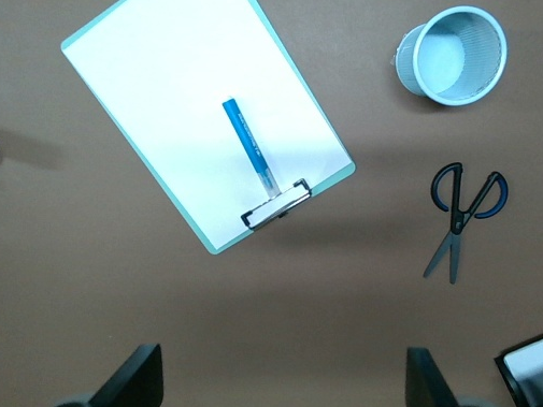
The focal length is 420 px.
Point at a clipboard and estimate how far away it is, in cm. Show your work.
Position in the image: (189, 43)
Edge pixels: (132, 146), (286, 51)
Size in pixels = sqrt((286 - 132)^2 + (146 - 51)^2) = 181 px
Actual size: about 22.1 cm
Depth = focal length * actual size / size in pixels = 420 * 22.1 / 181 = 51.3 cm
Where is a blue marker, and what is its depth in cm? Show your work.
Position in the image: (230, 105)
Edge pixels: (228, 101), (275, 195)
Size in pixels = sqrt((275 - 228)^2 + (195 - 101)^2) = 105 px
Actual size: about 12.7 cm
Depth = focal length * actual size / size in pixels = 420 * 12.7 / 105 = 50.8 cm
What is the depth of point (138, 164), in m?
0.519
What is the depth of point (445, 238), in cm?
54.7
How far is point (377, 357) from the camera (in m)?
0.598
